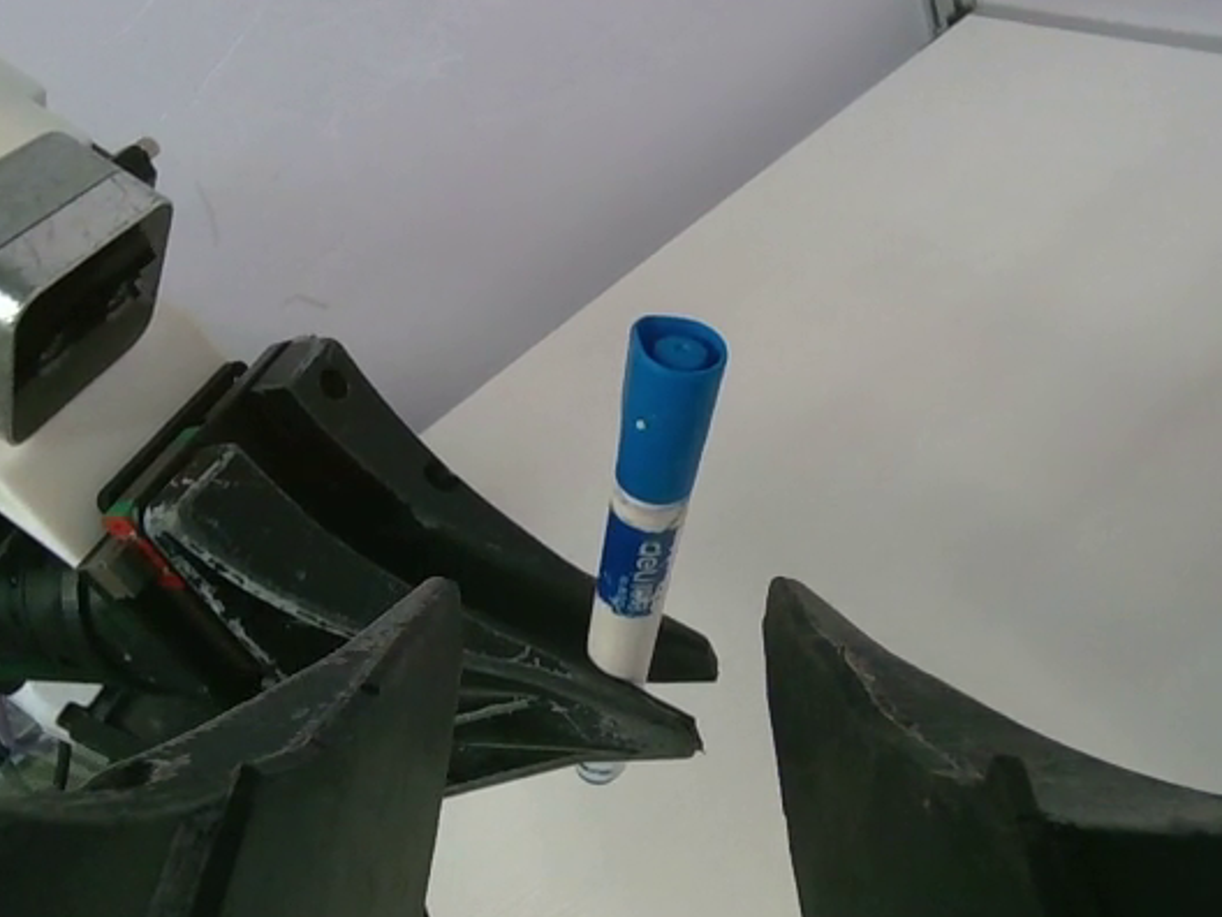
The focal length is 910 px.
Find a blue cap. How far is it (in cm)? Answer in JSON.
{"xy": [679, 355], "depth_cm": 15.1}
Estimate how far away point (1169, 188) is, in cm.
53.8
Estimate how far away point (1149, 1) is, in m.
0.644
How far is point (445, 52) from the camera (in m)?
0.663
